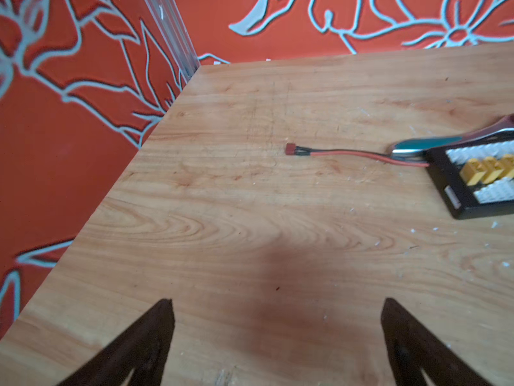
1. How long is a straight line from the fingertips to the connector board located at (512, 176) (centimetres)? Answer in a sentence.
The connector board is located 23.0cm from the end effector's fingertips.
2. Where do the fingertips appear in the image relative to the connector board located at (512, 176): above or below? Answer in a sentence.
In the image, the fingertips are below the connector board located at (512, 176).
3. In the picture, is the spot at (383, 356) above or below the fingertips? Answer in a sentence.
In the picture, the spot at (383, 356) is below the fingertips.
